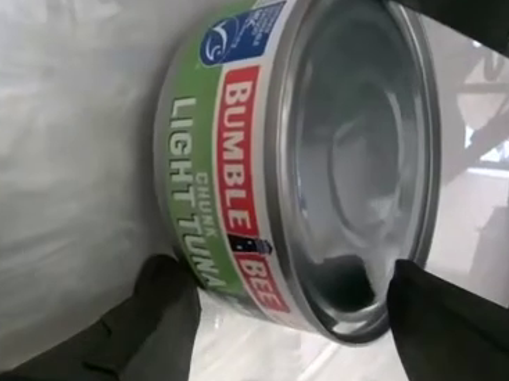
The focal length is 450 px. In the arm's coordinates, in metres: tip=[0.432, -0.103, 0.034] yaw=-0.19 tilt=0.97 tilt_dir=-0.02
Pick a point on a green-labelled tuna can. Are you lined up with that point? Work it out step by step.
Green-labelled tuna can: pixel (273, 161)
Going straight down, the gripper lands at: (290, 284)
Gap right in the image ≈ -0.026 m
Gap up in the image ≈ 0.033 m
Image right, in the arm's axes = (cos(yaw), sin(yaw)) = (cos(-0.19), sin(-0.19)) = (0.982, -0.189)
Image up, in the arm's axes = (-sin(yaw), cos(yaw)) = (0.189, 0.982)
Move = gap right × image right + gap up × image up = -0.026 × (0.982, -0.189) + 0.033 × (0.189, 0.982) = (-0.019, 0.037) m
Target = tip + move = (0.432, -0.103) + (-0.019, 0.037) = (0.413, -0.066) m
Distance to move = √((-0.019)² + 0.037²) = 0.042 m
Lined up (within 0.02 m)? 0.042 ≥ 0.02, so no
